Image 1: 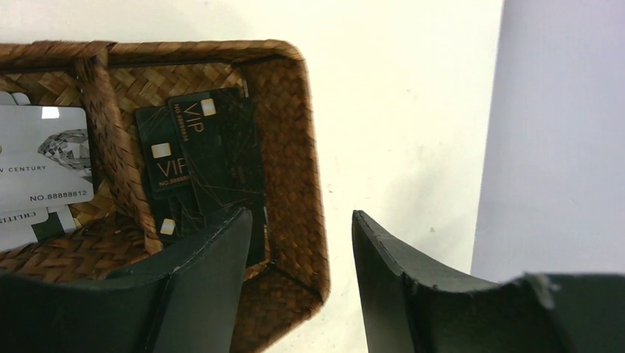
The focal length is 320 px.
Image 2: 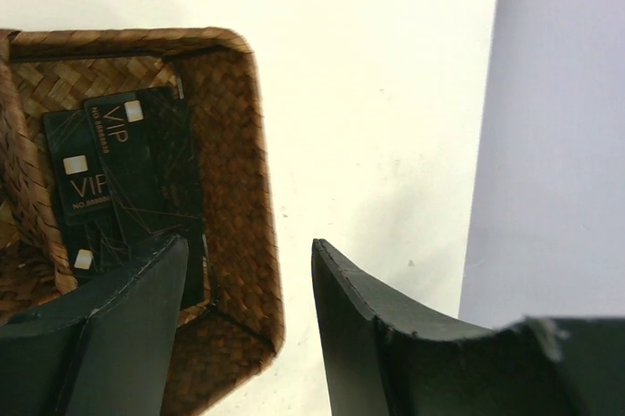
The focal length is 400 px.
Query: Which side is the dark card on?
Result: left
